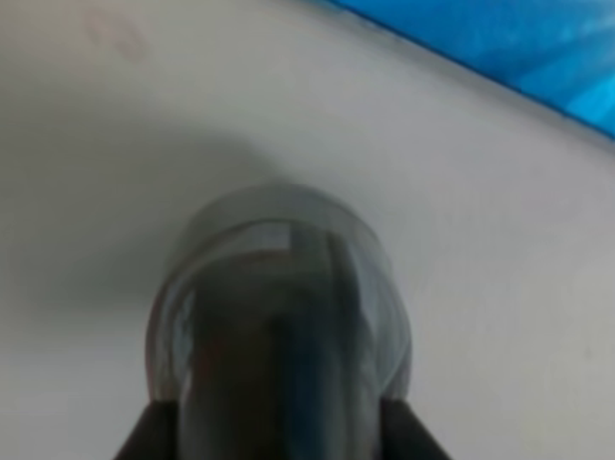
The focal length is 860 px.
Question: Depth estimate for the point at (445, 412), please. Give it in centimetres. Round it. Say it as you would aloud.
Answer: twenty-two centimetres

Question: Which lies at a shorter distance from the camera: the point at (614, 84) or the point at (339, 91)?
Answer: the point at (614, 84)

Question: Tell me the distance from the camera to the point at (532, 119). Give it in centimetres. Round it. Say it as you would aloud.
Answer: twenty centimetres

Question: Distance of the point at (33, 187) from the lens in centimetres? Round it. Say it as you would aloud.
Answer: twenty-one centimetres

Question: In this photo, does the point at (553, 140) lie less than 47 centimetres from the point the shot was taken from?
Answer: yep

Question: how far away is the point at (519, 109) from the camera in this shot
Give it in centimetres. Round it. Say it as you would aloud.
Answer: twenty centimetres

